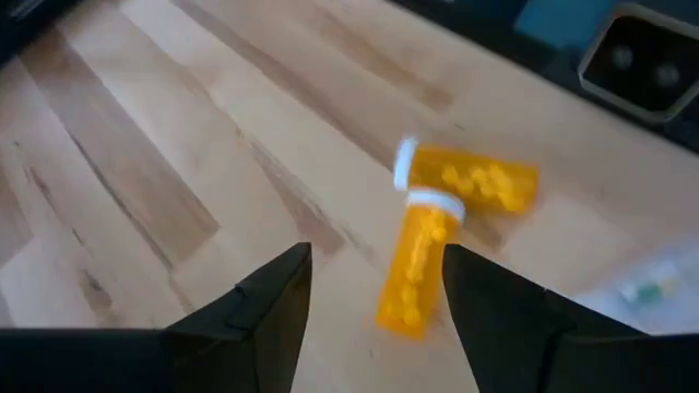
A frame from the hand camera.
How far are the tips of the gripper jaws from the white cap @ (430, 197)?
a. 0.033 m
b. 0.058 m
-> b
